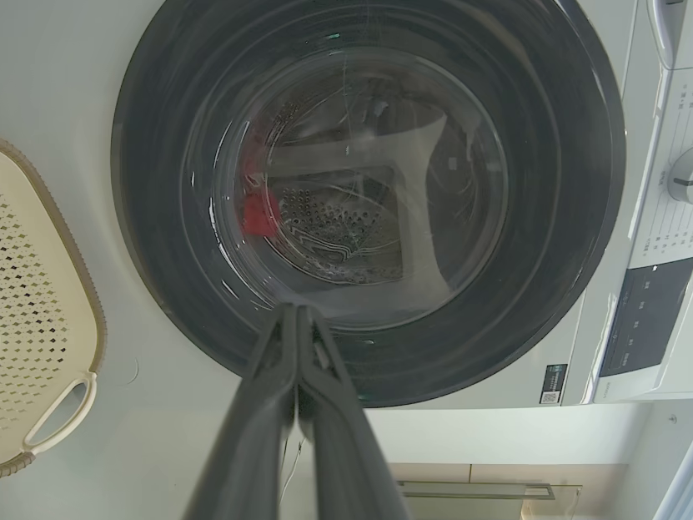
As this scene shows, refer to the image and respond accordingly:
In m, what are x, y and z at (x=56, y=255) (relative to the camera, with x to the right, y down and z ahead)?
(-0.309, -0.004, 0.399)

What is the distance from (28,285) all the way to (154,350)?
0.16 m

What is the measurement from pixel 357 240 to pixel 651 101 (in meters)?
0.29

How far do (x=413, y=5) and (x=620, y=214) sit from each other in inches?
10.35

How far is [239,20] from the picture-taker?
0.33 metres

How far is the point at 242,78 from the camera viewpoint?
1.225 ft

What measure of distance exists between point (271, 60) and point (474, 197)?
0.765ft

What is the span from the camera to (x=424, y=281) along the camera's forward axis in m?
0.46

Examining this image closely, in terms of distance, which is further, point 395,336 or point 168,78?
point 395,336

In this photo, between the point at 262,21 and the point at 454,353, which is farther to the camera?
the point at 454,353

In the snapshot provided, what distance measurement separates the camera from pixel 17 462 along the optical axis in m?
0.33

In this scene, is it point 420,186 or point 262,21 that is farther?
point 420,186

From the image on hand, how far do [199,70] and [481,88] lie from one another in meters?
0.24

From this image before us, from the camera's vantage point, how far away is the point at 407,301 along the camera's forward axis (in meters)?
0.48

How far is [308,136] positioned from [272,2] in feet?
0.44

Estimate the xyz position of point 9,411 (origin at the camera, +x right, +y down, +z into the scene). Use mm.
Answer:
(-358, 161, 381)

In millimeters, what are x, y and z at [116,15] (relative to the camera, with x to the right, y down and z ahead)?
(-197, -210, 333)

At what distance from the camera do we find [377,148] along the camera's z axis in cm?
43.5

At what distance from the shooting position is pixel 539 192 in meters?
0.38

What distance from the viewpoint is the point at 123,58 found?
1.140 ft

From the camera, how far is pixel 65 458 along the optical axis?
1.842ft
